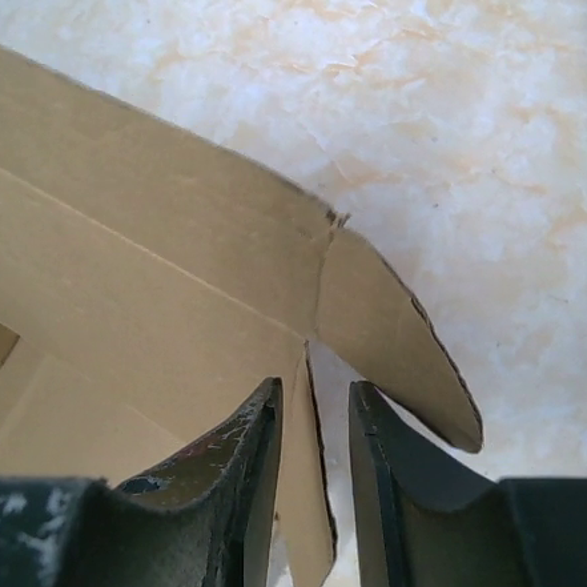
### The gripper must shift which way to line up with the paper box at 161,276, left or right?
Left, I think.

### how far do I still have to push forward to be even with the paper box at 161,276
Approximately 0.044 metres.

